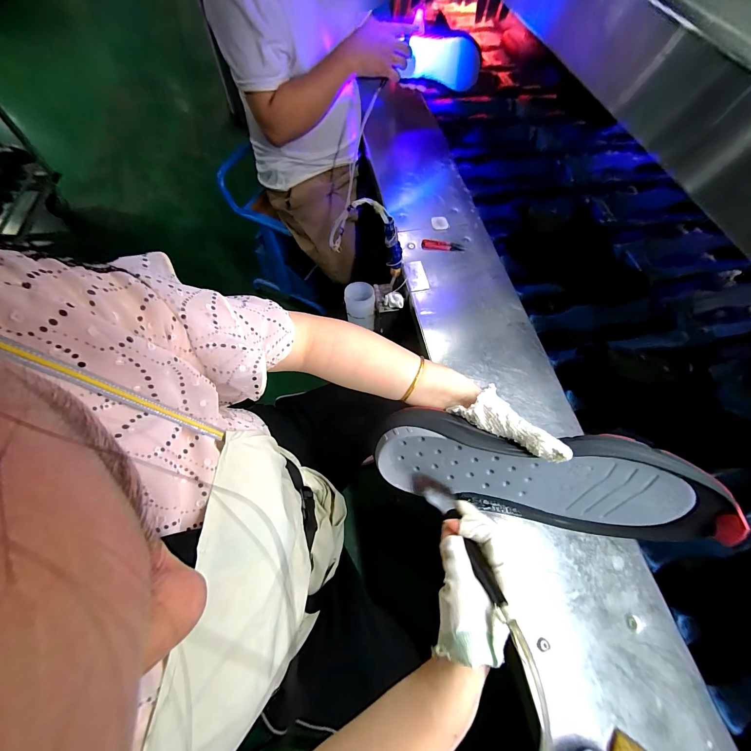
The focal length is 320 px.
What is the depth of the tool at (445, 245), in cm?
78.1
